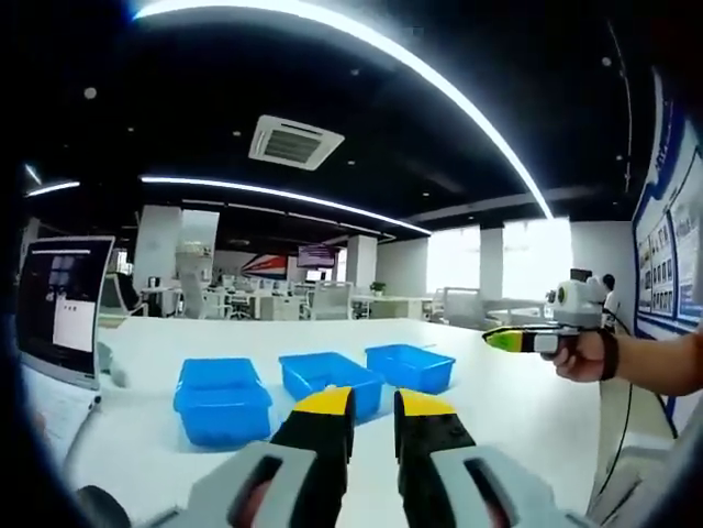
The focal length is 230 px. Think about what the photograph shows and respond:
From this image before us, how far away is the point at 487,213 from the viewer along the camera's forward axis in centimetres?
414.8

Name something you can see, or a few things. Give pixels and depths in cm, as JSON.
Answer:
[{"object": "white table", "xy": [528, 407], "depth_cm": 28.9}]

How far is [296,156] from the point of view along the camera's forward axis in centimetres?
240.8

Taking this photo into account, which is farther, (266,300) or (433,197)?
(433,197)

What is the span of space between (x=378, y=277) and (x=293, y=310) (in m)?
2.904

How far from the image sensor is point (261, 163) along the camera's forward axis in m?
2.634

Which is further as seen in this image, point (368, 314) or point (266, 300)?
point (368, 314)

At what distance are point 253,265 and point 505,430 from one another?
523.4 centimetres

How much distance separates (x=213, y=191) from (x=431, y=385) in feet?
15.364

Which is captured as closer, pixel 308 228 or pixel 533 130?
pixel 533 130

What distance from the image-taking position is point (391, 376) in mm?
432

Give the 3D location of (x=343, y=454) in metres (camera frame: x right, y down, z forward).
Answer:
(-0.008, 0.056, 0.061)

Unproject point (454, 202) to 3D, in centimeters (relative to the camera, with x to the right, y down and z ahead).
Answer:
(163.3, -156.3, 397.8)

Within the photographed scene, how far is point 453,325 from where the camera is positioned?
2224 mm

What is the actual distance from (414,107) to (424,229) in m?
3.523

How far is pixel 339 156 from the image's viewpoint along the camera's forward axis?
8.663ft

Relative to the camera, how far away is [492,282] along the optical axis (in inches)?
173.42

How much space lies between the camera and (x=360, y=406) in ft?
0.994
